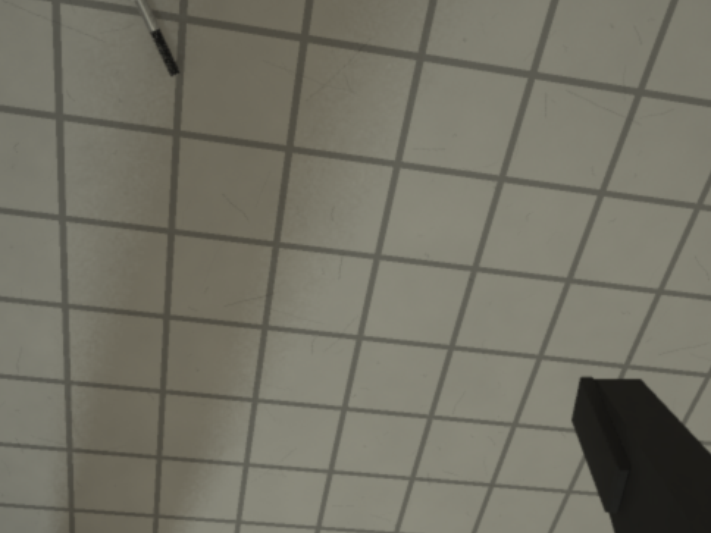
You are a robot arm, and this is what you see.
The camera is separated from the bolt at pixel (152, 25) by 0.236 m.
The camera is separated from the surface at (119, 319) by 0.302 m.
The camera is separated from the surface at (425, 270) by 0.298 m.
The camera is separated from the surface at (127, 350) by 0.311 m.
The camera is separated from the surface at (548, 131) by 0.268 m.
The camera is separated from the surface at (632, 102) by 0.264 m.
